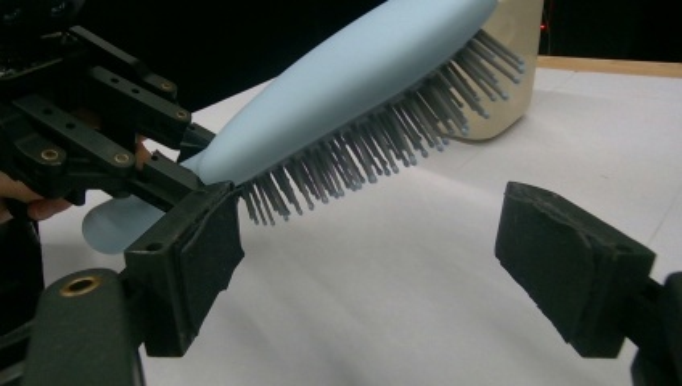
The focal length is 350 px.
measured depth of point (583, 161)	24 centimeters.
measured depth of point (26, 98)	13 centimeters.
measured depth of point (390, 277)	20 centimeters.
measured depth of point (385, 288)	19 centimeters.
